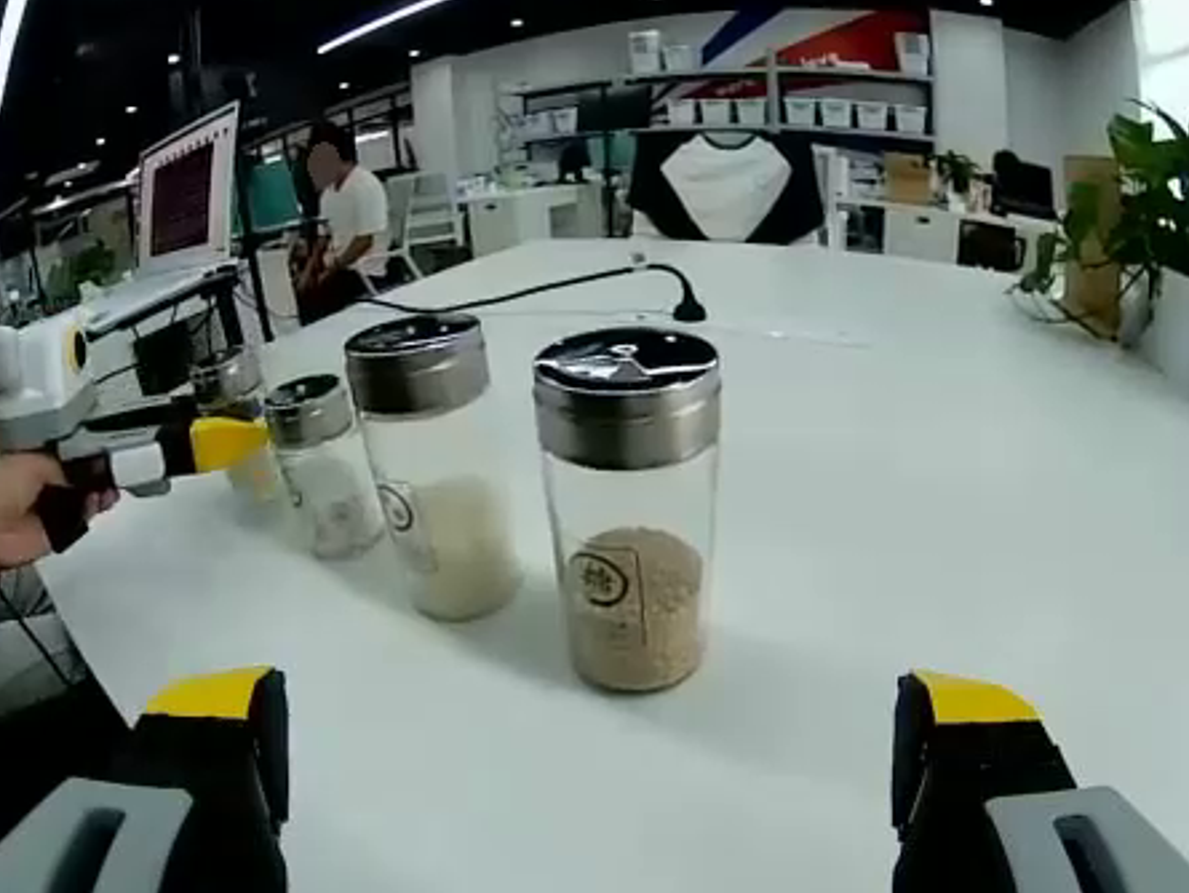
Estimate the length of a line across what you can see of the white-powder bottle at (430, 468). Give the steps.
Actual size ≈ 4.4 cm
Endpoints: (376, 479), (489, 457)
Apparent size = √((489 − 376)² + (479 − 457)²) = 115 px
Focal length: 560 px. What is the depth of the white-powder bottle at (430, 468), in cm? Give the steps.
Distance = focal length × actual size / apparent size = 560 × 4.4 / 115 = 21.4 cm
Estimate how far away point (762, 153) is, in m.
1.22
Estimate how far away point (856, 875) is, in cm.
11.2
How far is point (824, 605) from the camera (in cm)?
22.0
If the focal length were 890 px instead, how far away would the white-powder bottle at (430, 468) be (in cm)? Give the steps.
Distance = focal length × actual size / apparent size = 890 × 4.4 / 115 = 34.1 cm
